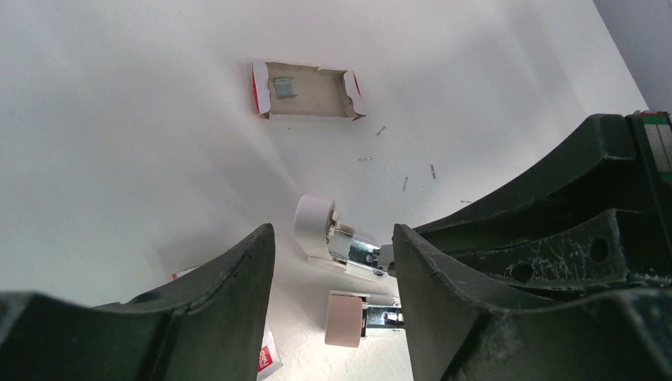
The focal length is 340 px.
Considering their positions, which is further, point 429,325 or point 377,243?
point 377,243

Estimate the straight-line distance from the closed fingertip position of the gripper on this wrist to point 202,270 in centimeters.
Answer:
6.5

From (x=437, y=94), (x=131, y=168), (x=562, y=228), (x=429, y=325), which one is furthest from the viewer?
(x=437, y=94)

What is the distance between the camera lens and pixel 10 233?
0.512 feet

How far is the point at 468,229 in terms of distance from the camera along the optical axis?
16.7cm

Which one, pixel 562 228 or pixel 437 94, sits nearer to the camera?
pixel 562 228

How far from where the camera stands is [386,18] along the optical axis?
304 millimetres

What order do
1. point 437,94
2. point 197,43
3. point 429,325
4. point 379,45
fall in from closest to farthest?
point 429,325 < point 197,43 < point 379,45 < point 437,94

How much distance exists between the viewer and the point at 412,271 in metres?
0.11

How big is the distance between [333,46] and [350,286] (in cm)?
18.3

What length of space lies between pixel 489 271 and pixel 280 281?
122 mm

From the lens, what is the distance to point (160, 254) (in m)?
0.18

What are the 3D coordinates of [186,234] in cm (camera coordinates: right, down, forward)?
(-8.6, 2.3, 19.1)

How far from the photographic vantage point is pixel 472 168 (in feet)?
1.04

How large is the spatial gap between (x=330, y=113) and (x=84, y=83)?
14.8 cm

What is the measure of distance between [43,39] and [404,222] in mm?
247

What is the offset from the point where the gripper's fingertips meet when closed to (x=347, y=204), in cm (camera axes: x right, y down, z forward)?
(0.8, -0.9, 9.6)

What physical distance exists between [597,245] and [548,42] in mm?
439

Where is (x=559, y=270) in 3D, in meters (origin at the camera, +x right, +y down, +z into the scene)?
(0.077, 0.027, 0.118)

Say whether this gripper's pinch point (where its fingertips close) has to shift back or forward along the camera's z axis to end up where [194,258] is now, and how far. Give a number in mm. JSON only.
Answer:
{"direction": "forward", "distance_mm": 41}

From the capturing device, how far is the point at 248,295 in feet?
0.34

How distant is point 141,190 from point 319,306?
12.5 centimetres

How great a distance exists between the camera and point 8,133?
0.16 m

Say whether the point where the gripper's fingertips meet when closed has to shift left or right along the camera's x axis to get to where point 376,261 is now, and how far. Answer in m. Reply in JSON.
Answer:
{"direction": "right", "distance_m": 0.027}

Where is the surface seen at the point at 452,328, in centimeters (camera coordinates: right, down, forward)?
(2.5, 3.0, 7.5)

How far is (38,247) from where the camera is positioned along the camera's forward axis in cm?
16.0
